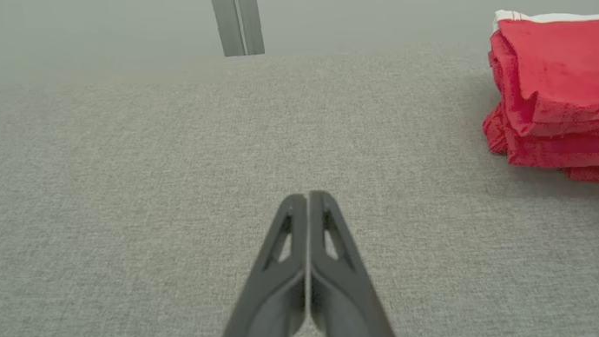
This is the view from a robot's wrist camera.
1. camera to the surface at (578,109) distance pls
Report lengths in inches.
7.8 inches
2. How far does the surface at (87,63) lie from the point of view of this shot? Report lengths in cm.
80.5 centimetres
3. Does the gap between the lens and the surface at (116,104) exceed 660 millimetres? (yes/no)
no
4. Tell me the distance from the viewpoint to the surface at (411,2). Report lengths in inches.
28.0 inches
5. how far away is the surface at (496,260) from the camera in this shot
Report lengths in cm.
21.1 centimetres
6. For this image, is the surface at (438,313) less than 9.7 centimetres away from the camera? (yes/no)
no
